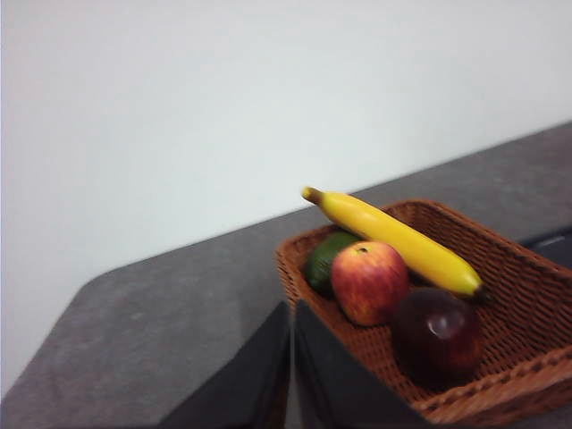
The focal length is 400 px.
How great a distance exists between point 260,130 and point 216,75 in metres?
0.112

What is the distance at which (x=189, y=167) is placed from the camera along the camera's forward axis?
697 mm

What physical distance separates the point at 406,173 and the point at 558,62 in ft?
1.161

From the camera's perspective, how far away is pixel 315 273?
0.414 m

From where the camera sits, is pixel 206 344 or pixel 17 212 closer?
pixel 206 344

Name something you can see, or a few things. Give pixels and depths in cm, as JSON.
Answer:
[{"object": "wicker basket", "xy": [527, 268], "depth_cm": 31.6}]

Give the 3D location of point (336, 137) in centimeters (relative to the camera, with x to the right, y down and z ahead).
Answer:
(7.9, -14.1, 73.2)

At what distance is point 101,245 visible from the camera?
71.1cm

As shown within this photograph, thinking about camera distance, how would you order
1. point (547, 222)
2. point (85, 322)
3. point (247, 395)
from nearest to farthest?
point (247, 395) → point (547, 222) → point (85, 322)

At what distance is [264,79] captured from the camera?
2.211 feet

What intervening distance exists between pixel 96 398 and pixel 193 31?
1.704 ft

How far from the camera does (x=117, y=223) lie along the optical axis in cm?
70.4

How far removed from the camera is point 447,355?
10.56 inches

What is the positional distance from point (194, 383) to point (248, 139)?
1.417 feet

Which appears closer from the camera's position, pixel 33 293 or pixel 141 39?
pixel 141 39

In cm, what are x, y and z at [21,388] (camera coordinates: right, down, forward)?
(-29.8, 19.0, 44.5)

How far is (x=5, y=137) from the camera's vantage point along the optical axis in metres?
0.627

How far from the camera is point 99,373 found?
0.435m
